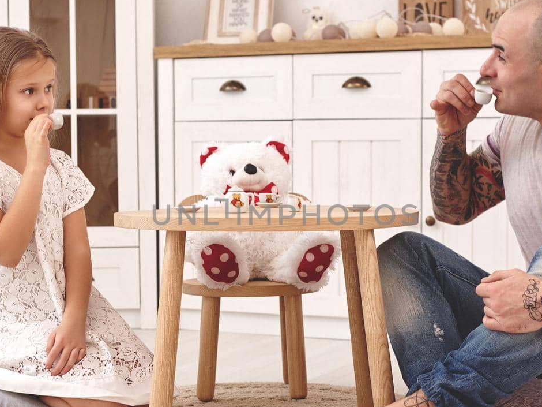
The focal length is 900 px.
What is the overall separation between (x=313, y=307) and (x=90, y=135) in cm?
95

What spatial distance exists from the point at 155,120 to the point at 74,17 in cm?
44

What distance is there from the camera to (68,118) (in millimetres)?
3065

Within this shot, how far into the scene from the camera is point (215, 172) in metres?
1.95

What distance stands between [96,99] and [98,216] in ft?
1.29

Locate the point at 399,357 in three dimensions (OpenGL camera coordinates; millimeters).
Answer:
(226, -271, -1581)

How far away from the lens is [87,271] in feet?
6.07

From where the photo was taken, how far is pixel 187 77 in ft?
9.63

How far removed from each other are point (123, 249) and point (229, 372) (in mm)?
865

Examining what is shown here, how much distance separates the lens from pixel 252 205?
5.57 feet

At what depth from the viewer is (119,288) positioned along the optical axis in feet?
9.93

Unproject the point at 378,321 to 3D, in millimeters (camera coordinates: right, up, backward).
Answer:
(186, -205, -1560)

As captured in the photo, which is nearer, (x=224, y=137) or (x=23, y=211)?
(x=23, y=211)

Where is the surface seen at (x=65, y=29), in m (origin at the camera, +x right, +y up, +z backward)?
(-0.69, 0.58, -3.04)

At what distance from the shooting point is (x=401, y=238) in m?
1.65

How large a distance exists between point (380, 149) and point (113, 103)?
3.04 ft

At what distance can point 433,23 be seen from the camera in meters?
2.83

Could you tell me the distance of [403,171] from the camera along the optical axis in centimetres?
273

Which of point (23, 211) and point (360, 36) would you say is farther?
point (360, 36)

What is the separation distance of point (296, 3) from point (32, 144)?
1721mm
